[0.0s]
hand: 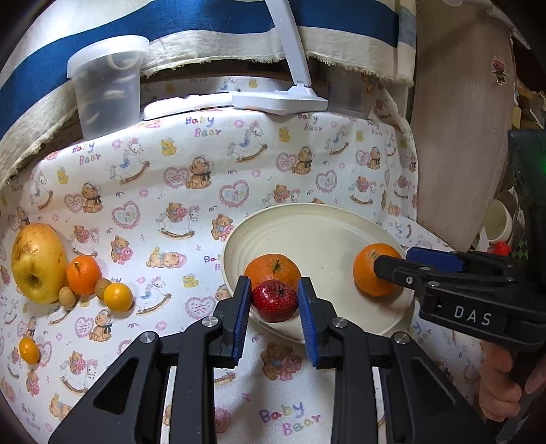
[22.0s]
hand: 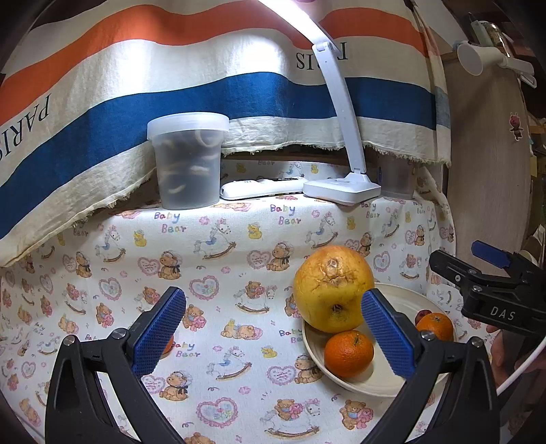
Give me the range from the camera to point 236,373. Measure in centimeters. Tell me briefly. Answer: 17.1 centimeters from the camera.
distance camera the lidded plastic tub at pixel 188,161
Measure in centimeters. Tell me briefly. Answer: Around 20.9 centimeters.
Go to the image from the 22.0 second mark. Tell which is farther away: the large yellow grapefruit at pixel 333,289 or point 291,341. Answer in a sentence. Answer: My answer is point 291,341.
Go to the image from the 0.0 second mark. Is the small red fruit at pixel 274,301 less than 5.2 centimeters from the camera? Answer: No.
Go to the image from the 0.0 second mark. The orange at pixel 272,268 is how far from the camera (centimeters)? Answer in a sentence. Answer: It's 15.8 centimeters away.
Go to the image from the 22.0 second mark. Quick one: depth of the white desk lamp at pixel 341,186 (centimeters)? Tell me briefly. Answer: Around 26.2 centimeters.
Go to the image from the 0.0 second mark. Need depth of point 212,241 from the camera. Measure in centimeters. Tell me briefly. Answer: Looks like 24.1 centimeters.
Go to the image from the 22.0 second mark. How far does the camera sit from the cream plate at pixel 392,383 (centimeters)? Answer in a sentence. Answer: The camera is 13.7 centimeters from the cream plate at pixel 392,383.
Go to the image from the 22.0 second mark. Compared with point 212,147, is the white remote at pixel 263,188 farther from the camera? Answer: Yes.
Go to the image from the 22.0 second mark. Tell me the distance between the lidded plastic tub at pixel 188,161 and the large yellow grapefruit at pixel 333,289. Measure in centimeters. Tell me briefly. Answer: Approximately 19.6 centimeters.
